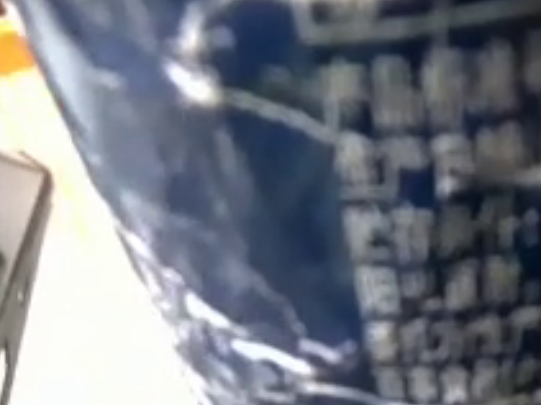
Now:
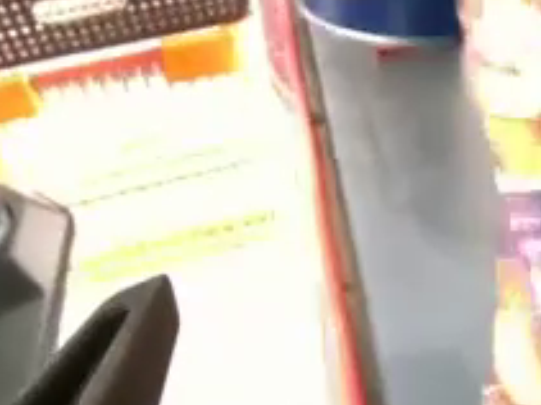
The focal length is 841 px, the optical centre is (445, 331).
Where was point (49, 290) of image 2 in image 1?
[12, 257]
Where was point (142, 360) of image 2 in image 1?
on the gripper
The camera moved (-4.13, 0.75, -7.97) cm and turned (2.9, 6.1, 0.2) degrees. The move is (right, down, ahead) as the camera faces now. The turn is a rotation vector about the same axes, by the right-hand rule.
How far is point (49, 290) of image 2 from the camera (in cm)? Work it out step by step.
Match in image 1: (12, 257)
Lens distortion: small
Without the rotation = (12, 257) rotated by (-2.9, -6.1, -0.2) degrees = (-107, 298)
Parallax in x = -107 - 49 = -156 px
Pixels from centre = -107 - 445 = -552 px
Depth = (focal length * move right - pixels from centre * move ahead) / parallax = (841 * (-4.13) - (-552) * (-7.97)) / (-156) = (-3473.33 - 4399.44) / (-156) = -7872.77 / (-156) = 50.5 cm
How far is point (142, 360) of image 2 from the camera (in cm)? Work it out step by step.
Match in image 1: it moves with the camera, so can't triangulate
Depth ~ 10.6 cm
